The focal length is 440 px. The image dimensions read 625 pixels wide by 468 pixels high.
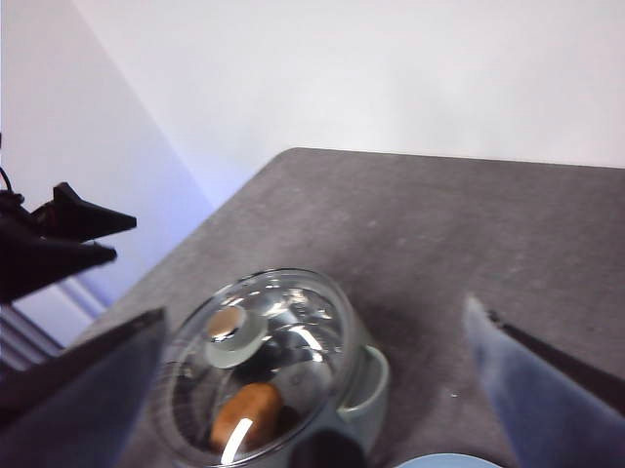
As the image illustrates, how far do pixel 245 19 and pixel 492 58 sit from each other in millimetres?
520

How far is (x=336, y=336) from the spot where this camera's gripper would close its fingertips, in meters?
0.397

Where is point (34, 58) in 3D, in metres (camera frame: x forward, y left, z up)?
(1.202, 0.779, 0.476)

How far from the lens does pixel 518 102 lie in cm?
67.6

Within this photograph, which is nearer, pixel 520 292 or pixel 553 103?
pixel 520 292

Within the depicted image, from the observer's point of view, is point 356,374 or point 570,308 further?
point 570,308

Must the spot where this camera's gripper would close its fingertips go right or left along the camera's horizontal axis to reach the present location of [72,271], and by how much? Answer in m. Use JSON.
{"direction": "left", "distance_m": 0.174}

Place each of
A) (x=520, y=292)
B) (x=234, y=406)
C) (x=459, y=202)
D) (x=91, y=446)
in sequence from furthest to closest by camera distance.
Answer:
(x=459, y=202) → (x=520, y=292) → (x=234, y=406) → (x=91, y=446)

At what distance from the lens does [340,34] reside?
31.33 inches

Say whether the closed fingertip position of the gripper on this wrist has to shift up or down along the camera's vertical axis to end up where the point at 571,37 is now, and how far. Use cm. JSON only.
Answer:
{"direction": "up", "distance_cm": 27.6}

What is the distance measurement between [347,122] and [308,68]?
13.6 cm

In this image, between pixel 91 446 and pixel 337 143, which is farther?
pixel 337 143

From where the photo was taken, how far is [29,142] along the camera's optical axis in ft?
4.084

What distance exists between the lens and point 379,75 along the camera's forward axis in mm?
805

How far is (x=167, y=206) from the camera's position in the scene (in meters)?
1.584

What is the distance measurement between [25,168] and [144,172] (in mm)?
340

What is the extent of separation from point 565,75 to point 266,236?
0.565 metres

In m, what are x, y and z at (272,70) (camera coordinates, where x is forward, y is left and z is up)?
(0.973, 0.104, 0.358)

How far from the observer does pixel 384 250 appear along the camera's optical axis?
715 mm

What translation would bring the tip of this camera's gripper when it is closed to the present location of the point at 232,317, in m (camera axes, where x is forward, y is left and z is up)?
(0.317, 0.089, -0.061)

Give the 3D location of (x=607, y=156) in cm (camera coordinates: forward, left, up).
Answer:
(64.6, -42.0, 11.2)

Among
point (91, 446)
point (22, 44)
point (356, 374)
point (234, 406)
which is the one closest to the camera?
point (91, 446)

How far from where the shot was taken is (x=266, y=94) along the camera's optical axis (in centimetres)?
104.6

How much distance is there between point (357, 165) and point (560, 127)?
1.294 feet

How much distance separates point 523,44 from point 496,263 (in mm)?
305

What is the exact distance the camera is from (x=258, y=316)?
46.5 cm

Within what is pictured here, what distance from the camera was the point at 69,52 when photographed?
1.259 m
